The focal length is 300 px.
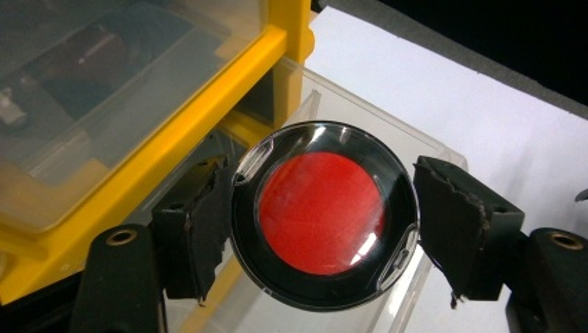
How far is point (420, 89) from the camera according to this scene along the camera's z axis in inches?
16.03

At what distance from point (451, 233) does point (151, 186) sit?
95 mm

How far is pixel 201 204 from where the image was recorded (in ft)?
0.236

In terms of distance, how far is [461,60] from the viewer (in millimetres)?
1231

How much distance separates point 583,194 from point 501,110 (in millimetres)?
177

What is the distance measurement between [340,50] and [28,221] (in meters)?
0.425

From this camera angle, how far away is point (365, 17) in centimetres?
135.4

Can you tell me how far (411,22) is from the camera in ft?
4.417

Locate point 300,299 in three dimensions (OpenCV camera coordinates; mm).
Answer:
(2, 34, 77)

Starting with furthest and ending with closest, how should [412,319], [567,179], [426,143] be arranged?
[567,179] → [412,319] → [426,143]

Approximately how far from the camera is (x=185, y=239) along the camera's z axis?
0.220ft

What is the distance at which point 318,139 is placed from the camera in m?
0.092

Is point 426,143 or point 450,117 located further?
point 450,117

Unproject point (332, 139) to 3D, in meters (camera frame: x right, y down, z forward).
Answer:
(0.012, -0.008, 0.092)

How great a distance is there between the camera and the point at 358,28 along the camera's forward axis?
46.0cm

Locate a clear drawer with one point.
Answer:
[361, 118]

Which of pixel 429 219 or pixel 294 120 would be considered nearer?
pixel 429 219

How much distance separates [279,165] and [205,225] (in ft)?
0.090

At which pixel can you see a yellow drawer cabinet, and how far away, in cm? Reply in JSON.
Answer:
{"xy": [208, 104], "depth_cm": 11.4}
